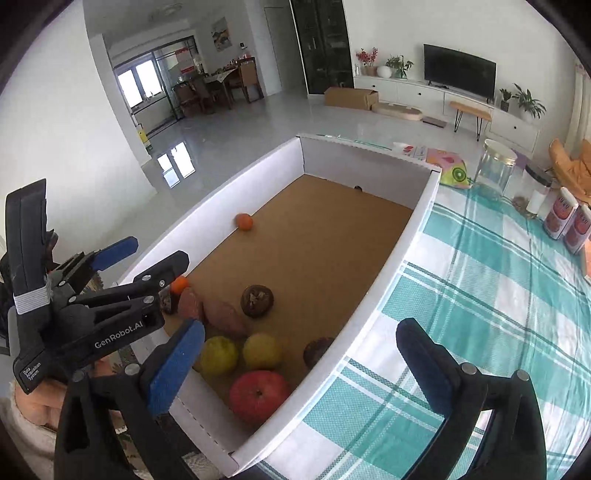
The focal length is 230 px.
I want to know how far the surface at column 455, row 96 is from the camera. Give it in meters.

1.549 m

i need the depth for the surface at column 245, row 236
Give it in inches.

16.0 in

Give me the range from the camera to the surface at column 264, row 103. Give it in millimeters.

3120 mm

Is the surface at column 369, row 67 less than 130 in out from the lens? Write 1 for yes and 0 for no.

1

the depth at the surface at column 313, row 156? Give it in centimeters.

45.9 cm

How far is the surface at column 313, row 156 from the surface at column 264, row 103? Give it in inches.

139.6 in

